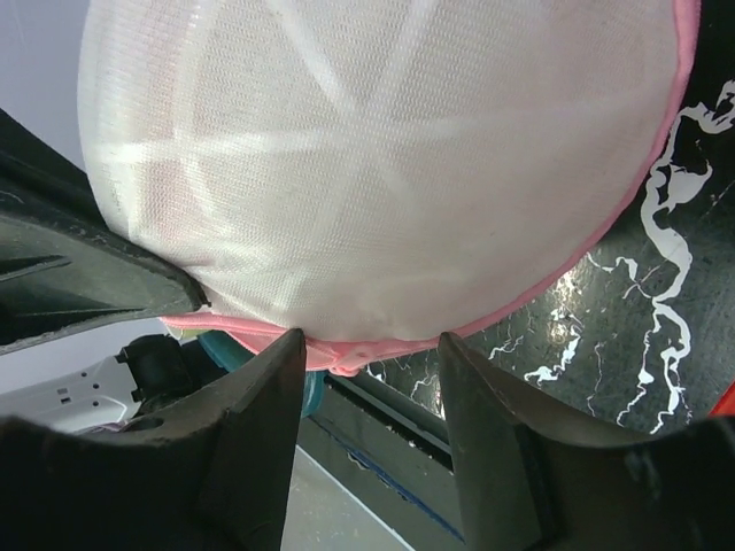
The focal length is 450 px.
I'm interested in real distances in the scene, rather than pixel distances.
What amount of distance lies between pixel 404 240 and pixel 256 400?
56 mm

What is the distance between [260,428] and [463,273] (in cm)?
7.0

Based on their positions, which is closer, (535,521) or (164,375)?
(535,521)

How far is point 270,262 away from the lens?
123 millimetres

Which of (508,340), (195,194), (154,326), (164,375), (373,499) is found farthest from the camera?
(154,326)

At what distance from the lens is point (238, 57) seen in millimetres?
98

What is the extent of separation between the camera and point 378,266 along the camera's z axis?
0.125m

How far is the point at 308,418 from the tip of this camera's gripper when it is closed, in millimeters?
399

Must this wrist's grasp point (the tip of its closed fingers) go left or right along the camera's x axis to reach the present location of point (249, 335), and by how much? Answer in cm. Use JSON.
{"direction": "left", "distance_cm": 3.9}

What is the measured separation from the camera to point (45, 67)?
2.062 ft

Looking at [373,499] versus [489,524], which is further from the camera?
[373,499]

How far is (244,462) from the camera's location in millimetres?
83

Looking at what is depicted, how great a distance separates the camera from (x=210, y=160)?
108 millimetres

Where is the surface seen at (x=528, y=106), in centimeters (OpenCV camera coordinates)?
(3.7, -4.1, 10.6)

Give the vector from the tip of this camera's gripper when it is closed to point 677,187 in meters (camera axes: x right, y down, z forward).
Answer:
(0.139, -0.061, 0.050)

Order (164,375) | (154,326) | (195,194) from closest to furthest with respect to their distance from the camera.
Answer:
(195,194) < (164,375) < (154,326)

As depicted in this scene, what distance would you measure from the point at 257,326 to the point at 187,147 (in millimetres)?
58

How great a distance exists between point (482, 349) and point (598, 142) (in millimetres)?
209

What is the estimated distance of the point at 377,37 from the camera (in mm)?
97

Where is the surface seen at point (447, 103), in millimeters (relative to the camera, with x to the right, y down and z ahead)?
(17, -40, 102)

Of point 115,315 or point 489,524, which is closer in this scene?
point 489,524

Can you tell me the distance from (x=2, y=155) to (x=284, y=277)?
0.082 m

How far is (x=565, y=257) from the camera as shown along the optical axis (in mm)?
144

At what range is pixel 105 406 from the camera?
0.466 meters

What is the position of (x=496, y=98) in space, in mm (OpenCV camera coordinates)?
(29, -42, 104)

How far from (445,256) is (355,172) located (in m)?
0.035

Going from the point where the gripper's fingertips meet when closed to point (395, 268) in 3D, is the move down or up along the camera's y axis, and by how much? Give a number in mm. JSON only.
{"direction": "up", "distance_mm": 23}
